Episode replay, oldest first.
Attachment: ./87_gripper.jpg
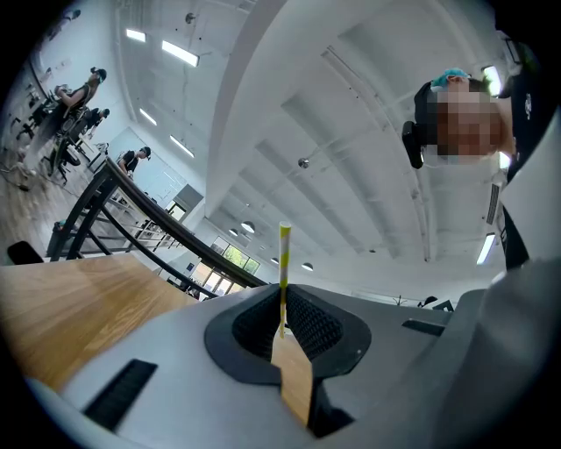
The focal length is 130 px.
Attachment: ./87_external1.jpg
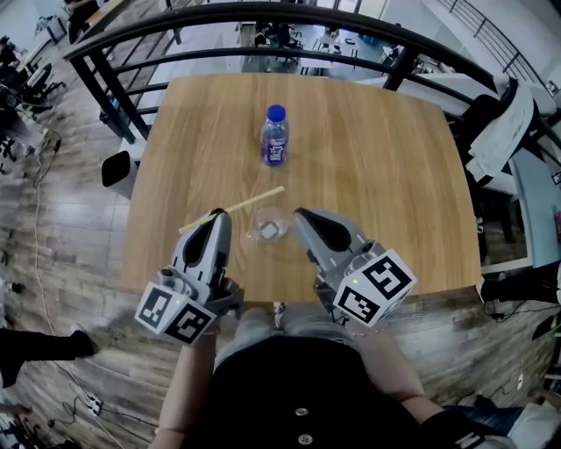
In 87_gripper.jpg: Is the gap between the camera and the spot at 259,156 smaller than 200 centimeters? No
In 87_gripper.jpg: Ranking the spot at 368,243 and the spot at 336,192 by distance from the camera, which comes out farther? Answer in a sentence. Between the spot at 368,243 and the spot at 336,192, the more distant from the lens is the spot at 368,243.
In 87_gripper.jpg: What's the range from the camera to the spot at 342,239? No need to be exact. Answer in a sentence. The camera is separated from the spot at 342,239 by 479 centimeters.
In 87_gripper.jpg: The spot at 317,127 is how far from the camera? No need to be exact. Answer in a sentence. The spot at 317,127 lies at roughly 224 centimeters from the camera.
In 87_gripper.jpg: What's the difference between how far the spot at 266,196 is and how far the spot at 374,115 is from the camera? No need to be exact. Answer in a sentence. From the camera, the spot at 266,196 is more distant than the spot at 374,115 by 349 centimeters.
